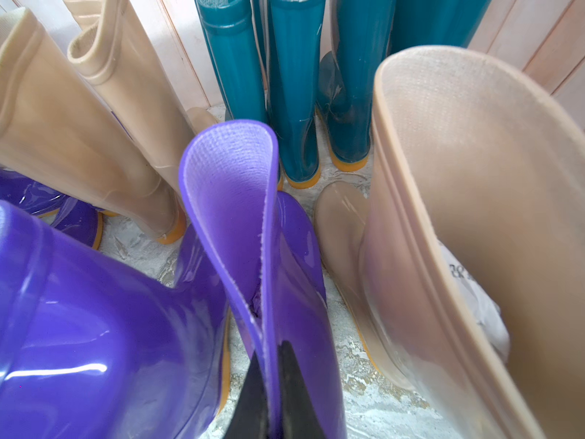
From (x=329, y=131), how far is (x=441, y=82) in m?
0.27

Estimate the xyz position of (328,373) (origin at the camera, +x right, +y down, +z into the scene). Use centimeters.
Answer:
(2.5, 10.6, 18.4)

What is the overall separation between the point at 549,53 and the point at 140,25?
500 mm

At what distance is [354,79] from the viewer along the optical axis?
254mm

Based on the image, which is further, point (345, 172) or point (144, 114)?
point (345, 172)

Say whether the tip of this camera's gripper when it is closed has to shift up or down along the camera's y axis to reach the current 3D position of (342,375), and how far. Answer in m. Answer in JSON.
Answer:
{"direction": "down", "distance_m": 0.124}

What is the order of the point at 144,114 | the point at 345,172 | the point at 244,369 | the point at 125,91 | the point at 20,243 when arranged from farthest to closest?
the point at 345,172, the point at 244,369, the point at 144,114, the point at 125,91, the point at 20,243

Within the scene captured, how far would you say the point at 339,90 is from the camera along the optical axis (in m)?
0.28

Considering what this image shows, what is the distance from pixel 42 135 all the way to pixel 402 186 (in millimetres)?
310

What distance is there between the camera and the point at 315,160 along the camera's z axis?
0.37 meters

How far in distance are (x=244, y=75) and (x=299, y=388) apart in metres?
0.22

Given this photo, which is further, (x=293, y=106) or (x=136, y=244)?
(x=136, y=244)

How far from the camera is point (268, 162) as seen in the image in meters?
0.12

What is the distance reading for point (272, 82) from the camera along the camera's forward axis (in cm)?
23.9

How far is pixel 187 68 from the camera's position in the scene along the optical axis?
0.49m

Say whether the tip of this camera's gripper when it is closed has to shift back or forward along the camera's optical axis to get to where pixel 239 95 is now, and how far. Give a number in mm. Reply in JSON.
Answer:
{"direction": "forward", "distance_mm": 136}

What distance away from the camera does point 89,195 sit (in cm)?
25.8

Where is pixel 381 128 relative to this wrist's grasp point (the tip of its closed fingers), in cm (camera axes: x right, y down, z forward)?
(4.4, -8.6, 1.2)

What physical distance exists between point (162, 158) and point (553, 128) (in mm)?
295

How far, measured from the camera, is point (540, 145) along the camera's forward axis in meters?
0.11

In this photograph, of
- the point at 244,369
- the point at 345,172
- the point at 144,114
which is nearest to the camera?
the point at 144,114

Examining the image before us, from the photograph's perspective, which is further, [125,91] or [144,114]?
[144,114]

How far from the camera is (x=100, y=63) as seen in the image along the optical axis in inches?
7.10

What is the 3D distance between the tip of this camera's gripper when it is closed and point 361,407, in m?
0.26

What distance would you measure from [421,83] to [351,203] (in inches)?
9.12

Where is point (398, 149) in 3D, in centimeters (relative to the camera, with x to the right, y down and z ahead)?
(4.1, -2.6, 9.9)

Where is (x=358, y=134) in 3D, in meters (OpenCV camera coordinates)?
(0.087, -0.107, 0.336)
